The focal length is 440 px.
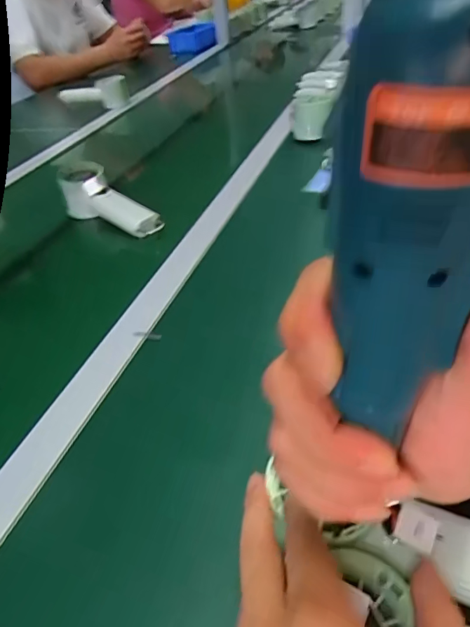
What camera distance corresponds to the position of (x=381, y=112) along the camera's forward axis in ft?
0.289

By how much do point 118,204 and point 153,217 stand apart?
0.059m

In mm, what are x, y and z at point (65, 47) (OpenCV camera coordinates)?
(-589, -925, 1546)

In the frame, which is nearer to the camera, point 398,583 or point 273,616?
point 273,616

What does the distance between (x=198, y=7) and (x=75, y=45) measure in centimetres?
55.5

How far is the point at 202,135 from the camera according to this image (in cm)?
187.2

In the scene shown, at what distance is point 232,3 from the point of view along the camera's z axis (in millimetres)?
2170

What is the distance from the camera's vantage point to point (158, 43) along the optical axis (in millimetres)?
1581

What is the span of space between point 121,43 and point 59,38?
0.956 feet

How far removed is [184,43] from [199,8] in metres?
0.540

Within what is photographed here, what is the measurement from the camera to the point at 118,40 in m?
1.372

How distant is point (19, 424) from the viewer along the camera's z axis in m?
1.022

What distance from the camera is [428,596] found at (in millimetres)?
198

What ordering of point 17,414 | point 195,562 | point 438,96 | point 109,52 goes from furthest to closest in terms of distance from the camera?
point 109,52, point 17,414, point 195,562, point 438,96

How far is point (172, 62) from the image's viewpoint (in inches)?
58.20

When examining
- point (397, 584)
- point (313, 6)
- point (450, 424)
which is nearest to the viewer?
point (450, 424)

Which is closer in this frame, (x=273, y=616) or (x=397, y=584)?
(x=273, y=616)

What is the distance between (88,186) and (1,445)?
691 mm

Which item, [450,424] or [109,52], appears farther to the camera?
[109,52]

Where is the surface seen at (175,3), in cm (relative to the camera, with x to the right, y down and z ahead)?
(-24.5, -126.7, 181.6)

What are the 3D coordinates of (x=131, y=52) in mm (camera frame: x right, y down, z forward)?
(-327, -824, 1407)

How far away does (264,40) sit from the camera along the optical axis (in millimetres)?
1689

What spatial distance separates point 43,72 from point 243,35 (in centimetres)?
72.9
